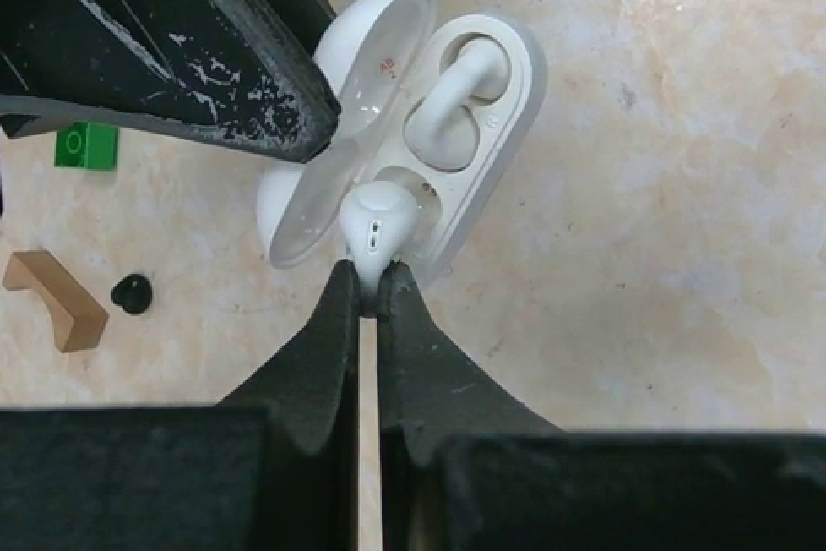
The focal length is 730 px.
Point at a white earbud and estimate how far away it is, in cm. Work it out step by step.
Location: (440, 132)
Edges: (424, 161), (504, 52)
Apparent size = √((504 − 424)² + (161 − 52)²) = 135 px
Real size ≈ 2.6 cm
Depth = focal length × real size / apparent size = 730 × 2.6 / 135 = 14.1 cm
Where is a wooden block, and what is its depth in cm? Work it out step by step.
Location: (38, 272)
Edges: (10, 256), (97, 346)
Apparent size = √((97 − 10)² + (346 − 256)²) = 125 px
Real size ≈ 8.2 cm
Depth = focal length × real size / apparent size = 730 × 8.2 / 125 = 47.9 cm
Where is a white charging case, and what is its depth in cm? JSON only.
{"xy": [380, 60], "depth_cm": 13.9}
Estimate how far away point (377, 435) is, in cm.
8.7
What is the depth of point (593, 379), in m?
0.290
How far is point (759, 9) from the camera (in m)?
0.264
